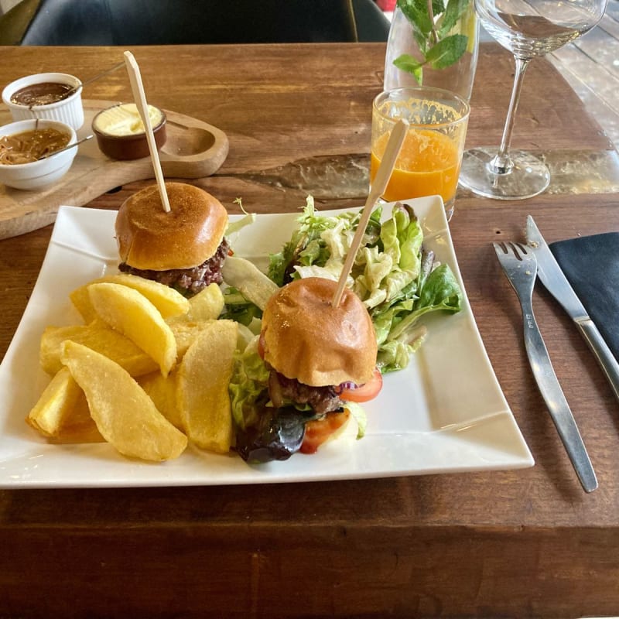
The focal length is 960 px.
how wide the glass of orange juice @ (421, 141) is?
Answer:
about 7 cm
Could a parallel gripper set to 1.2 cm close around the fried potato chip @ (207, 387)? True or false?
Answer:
false
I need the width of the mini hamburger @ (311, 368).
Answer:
about 7 cm
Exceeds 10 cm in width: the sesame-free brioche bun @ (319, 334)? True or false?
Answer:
false
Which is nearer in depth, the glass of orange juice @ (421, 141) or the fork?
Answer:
the fork
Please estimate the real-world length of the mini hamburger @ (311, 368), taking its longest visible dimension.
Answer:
about 10 cm
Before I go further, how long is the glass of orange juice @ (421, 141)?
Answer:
about 10 cm
